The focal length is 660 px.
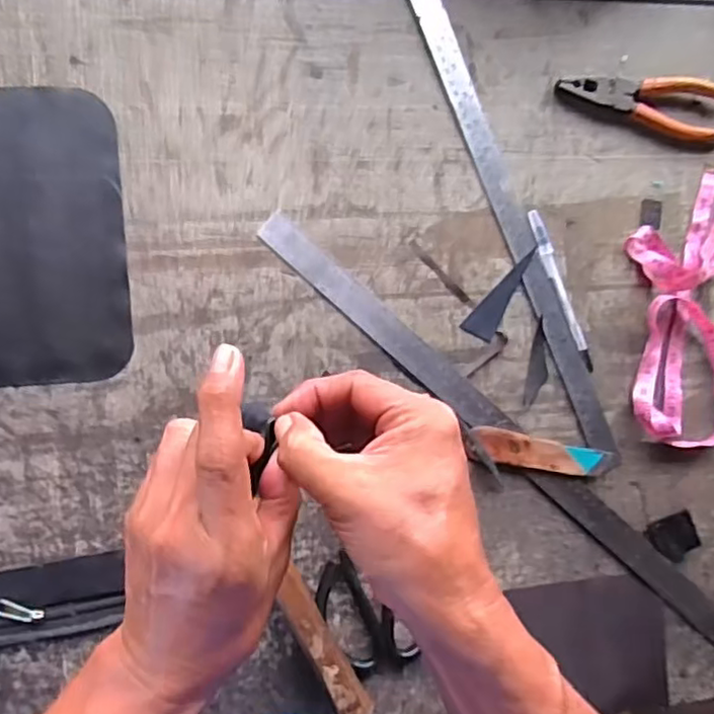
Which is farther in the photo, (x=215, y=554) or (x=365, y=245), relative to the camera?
(x=365, y=245)

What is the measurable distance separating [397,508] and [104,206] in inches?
14.75

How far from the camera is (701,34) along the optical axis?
68.5 cm

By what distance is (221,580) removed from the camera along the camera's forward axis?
0.247m

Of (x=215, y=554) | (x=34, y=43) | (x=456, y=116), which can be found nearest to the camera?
(x=215, y=554)

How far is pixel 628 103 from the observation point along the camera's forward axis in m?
0.638

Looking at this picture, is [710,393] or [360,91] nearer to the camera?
[360,91]

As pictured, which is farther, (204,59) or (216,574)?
(204,59)

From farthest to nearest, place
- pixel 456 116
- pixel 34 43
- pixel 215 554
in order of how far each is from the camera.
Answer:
pixel 456 116, pixel 34 43, pixel 215 554

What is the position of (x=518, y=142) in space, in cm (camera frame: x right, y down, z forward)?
(14.1, -18.9, 61.9)

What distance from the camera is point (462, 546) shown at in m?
0.273

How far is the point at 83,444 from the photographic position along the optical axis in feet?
1.676

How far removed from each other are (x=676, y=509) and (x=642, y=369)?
0.439 ft

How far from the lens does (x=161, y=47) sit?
1.767 ft

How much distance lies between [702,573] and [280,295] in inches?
18.85

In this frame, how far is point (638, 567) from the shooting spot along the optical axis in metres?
0.616

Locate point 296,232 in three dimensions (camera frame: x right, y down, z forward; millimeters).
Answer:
(-53, -103, 562)

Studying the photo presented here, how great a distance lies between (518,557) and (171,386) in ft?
1.112

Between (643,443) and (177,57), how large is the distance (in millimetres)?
528

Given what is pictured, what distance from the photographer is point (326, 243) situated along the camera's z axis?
1.860 feet

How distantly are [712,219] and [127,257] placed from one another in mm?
537

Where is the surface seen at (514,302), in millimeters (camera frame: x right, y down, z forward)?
(138, -47, 608)

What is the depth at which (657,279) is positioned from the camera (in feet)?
2.095
